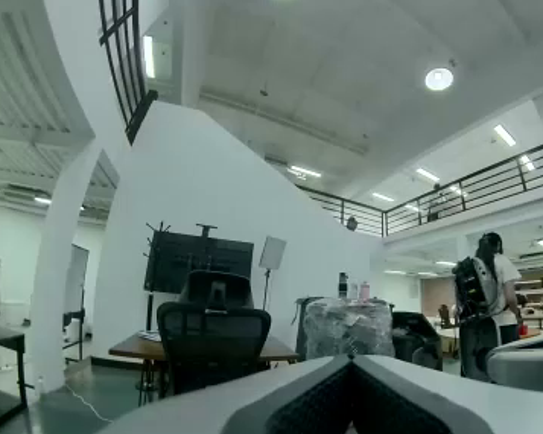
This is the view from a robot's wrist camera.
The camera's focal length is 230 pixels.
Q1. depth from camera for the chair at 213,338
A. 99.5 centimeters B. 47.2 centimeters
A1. A

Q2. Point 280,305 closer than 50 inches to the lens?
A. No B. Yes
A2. A

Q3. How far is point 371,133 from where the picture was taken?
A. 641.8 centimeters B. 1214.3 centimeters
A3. A

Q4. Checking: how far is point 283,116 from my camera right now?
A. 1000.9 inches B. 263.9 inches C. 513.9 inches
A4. B

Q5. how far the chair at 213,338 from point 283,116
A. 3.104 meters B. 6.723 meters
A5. B

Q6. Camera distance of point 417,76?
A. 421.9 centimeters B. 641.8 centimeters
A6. A

